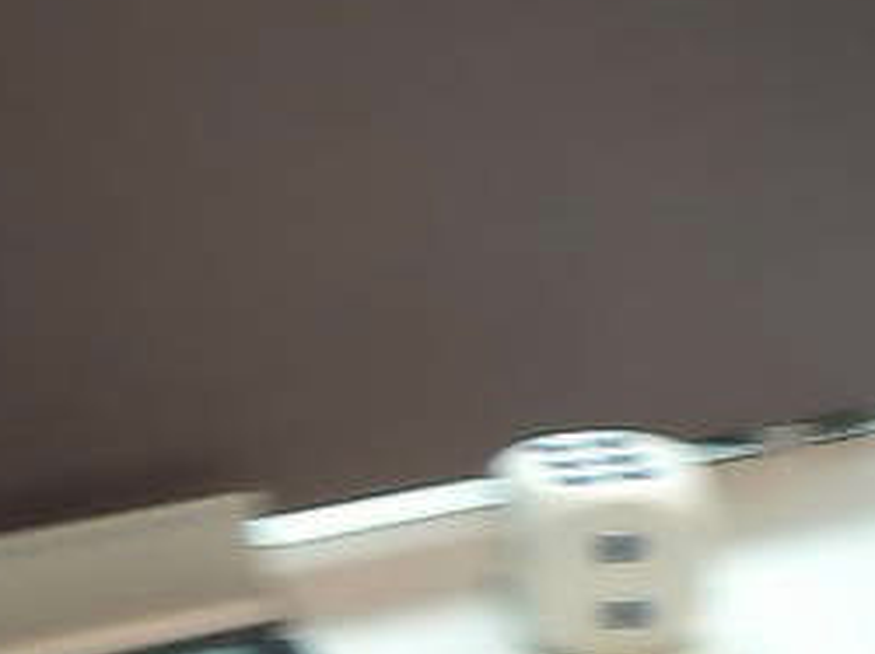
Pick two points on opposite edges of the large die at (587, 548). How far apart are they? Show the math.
True span ~ 8.9 cm
Edge pixels: (510, 559), (715, 531)
Span in pixels = sqrt((715 - 510)**2 + (559 - 531)**2) = 207 px
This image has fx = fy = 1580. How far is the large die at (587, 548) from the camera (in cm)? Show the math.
Depth = focal length * true span / span in pixels = 1580 * 8.9 / 207 = 67.9 cm
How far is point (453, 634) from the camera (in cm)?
74.5
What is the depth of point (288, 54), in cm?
75.3
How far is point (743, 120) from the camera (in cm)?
82.2
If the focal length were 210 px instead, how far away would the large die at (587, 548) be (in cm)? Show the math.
Depth = focal length * true span / span in pixels = 210 * 8.9 / 207 = 9.0 cm
